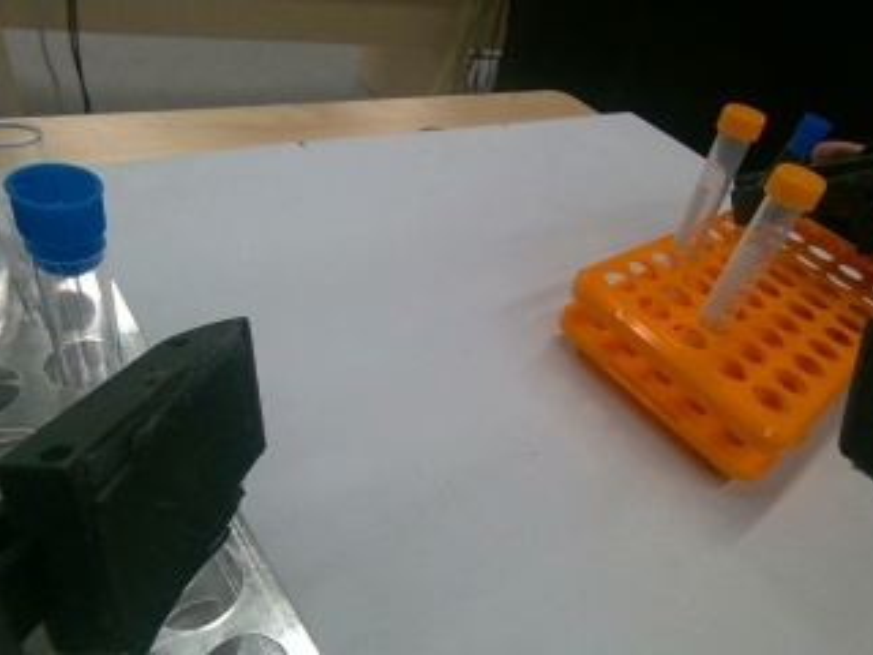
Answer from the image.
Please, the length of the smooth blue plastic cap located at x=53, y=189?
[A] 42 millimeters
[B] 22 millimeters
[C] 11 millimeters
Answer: [B]
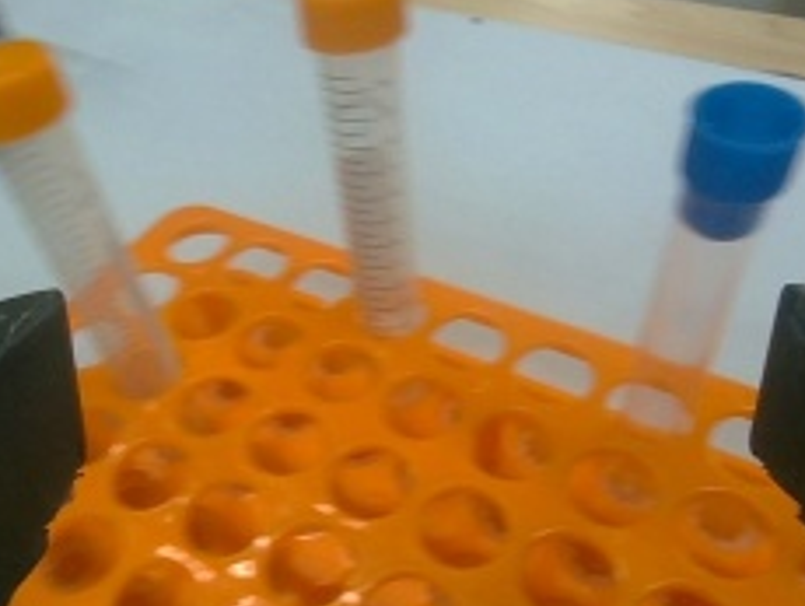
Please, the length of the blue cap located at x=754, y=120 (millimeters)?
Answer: 22 millimeters
